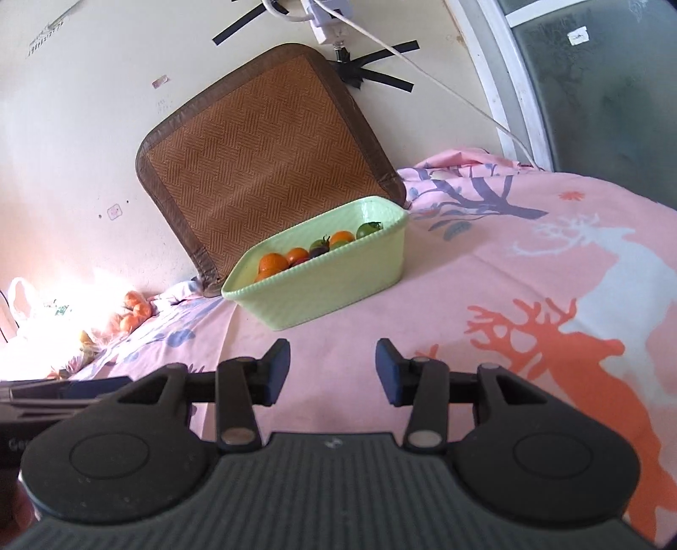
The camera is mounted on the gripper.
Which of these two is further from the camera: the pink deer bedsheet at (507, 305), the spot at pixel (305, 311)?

spot at pixel (305, 311)

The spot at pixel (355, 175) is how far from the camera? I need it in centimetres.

50.5

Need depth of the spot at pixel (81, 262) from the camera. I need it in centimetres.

52.4

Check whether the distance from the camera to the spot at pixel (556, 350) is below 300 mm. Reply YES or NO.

YES.

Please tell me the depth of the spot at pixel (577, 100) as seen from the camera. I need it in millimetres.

306

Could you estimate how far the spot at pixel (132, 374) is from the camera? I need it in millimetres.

314

